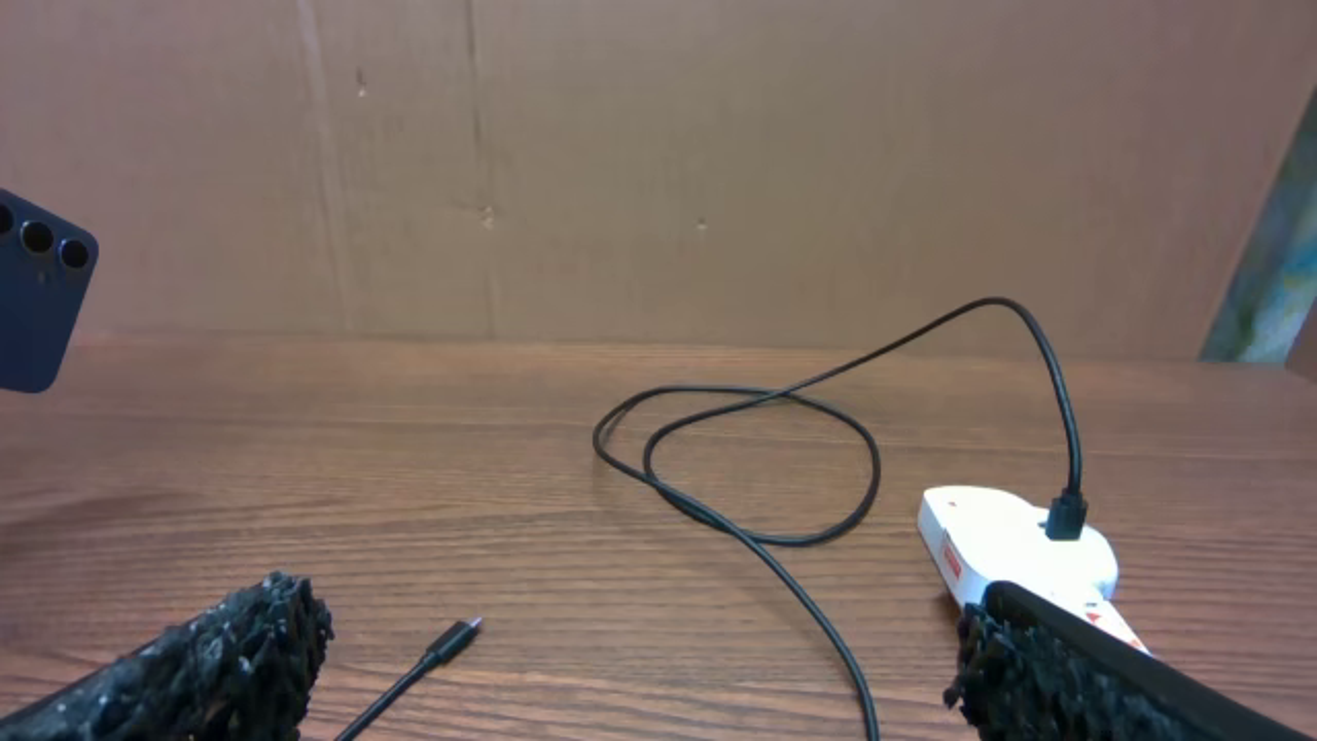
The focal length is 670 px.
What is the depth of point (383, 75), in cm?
55.1
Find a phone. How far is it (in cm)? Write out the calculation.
Location: (48, 248)
Edge pixels: (49, 213), (49, 385)
Size in the image = 385 - 213 = 172 px
True size ~ 7.7 cm
Depth = focal length * true size / size in the image = 670 * 7.7 / 172 = 30.0 cm
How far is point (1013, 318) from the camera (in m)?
0.61
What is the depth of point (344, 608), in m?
0.33
